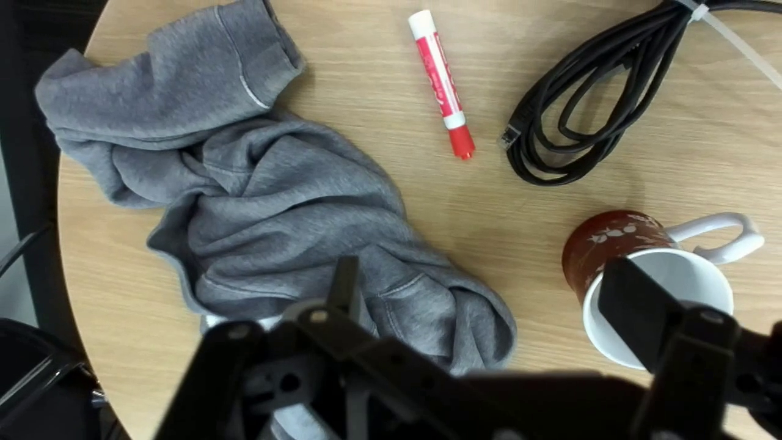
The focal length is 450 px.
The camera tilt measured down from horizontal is 69°.
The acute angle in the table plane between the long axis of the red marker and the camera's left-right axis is 69°.
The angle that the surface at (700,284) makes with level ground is 76°.
